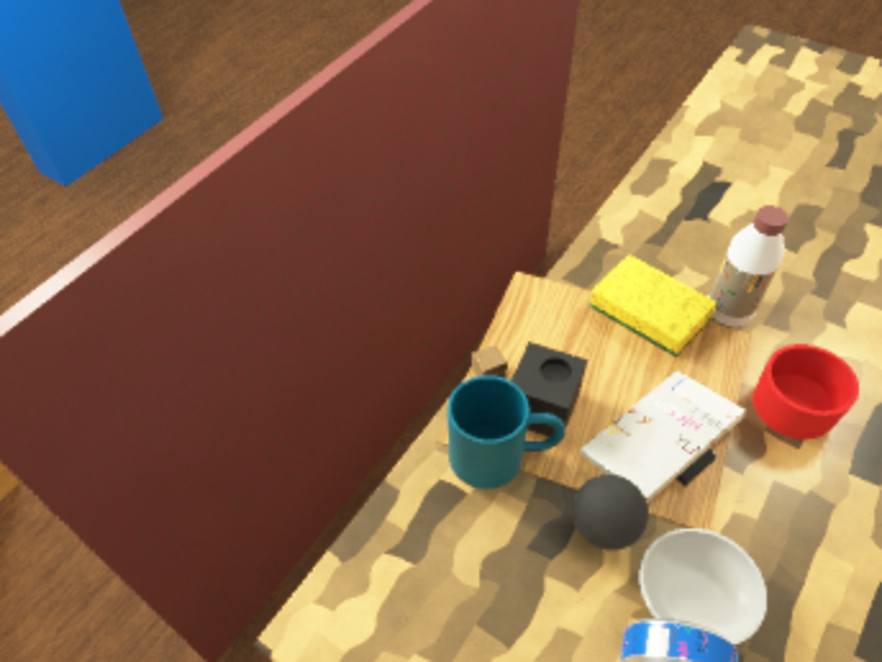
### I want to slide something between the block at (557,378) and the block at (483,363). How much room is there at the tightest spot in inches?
0.7 inches

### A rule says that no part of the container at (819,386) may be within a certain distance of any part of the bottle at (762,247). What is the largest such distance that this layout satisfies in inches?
2.7 inches

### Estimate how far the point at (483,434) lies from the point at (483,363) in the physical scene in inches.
3.0 inches

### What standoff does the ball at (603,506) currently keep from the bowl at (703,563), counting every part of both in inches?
0.4 inches

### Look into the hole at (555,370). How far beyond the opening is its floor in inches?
0.4 inches

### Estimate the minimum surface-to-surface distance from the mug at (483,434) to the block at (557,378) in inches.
0.4 inches

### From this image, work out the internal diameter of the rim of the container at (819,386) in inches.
3.0 inches

